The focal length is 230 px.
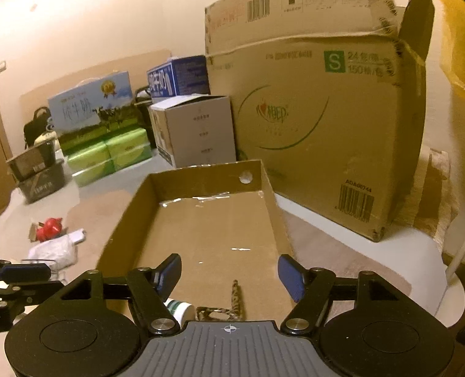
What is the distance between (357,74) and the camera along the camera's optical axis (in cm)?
21.1

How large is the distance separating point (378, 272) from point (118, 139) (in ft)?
2.259

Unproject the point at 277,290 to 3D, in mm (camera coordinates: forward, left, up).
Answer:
(238, -52, -115)

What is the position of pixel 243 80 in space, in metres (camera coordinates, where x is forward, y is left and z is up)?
(0.370, -0.021, 0.190)

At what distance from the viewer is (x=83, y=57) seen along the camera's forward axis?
1267 mm

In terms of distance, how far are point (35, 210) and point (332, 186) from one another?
2.451 ft

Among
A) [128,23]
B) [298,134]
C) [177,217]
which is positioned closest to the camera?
[298,134]

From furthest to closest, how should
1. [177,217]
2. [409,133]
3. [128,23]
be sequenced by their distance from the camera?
[128,23] > [177,217] > [409,133]

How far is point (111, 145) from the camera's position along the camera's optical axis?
1.949ft

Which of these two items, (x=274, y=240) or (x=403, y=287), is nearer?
(x=403, y=287)

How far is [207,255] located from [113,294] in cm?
23.1

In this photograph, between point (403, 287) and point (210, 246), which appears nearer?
point (403, 287)

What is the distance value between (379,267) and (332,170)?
0.147 m

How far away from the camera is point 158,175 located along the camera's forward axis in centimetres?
40.7

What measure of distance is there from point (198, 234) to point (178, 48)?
178.5cm

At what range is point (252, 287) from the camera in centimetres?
24.6

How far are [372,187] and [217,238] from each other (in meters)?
0.228

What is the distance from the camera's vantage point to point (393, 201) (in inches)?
10.21

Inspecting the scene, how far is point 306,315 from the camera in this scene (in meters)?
0.059

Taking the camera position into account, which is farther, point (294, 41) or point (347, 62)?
point (294, 41)

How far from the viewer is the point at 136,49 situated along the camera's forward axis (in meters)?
1.508

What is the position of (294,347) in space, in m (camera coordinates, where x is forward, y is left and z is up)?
(0.046, -0.016, -0.040)

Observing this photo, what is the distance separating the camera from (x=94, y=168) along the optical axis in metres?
0.579
